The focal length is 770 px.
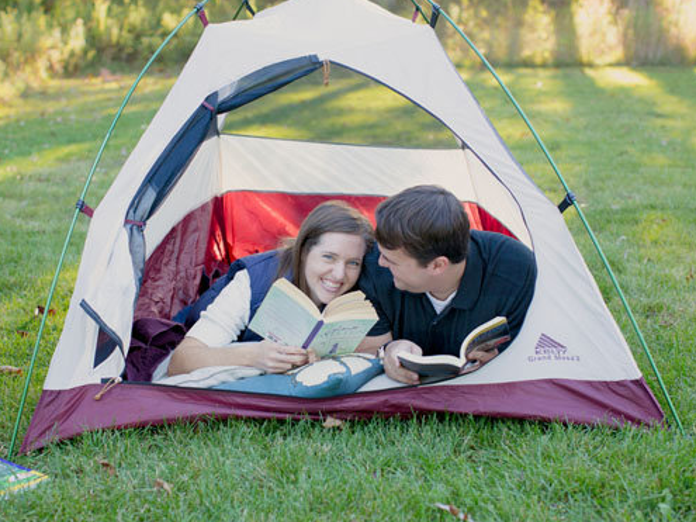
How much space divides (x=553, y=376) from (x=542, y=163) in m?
3.86

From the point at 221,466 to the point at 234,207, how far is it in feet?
6.87

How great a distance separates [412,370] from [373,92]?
1.95 metres

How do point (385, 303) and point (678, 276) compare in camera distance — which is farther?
point (678, 276)

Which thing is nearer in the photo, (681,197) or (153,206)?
(153,206)

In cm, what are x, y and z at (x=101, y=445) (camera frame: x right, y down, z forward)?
(-71, 53, 220)

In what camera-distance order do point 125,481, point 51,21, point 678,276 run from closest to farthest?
point 125,481
point 678,276
point 51,21

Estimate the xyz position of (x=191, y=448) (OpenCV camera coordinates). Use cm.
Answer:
(-45, 53, 219)

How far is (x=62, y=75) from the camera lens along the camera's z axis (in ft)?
34.5

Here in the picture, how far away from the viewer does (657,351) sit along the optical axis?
9.40ft

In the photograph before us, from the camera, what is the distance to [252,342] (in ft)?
8.19

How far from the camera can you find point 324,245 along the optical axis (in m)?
2.47

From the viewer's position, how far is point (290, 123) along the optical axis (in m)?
3.94

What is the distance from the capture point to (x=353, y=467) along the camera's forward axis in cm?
208

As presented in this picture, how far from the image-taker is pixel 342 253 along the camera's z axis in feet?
8.05

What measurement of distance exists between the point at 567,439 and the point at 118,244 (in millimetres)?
1499

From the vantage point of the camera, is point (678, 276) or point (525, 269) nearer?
point (525, 269)

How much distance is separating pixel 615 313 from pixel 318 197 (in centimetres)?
158

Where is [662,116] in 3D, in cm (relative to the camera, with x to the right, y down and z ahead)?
(308, -141, 755)

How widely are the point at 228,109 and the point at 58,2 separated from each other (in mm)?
10982

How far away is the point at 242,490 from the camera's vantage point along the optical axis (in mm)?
1998

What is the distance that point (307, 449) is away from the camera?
217cm

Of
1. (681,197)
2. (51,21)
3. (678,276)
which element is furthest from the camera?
(51,21)
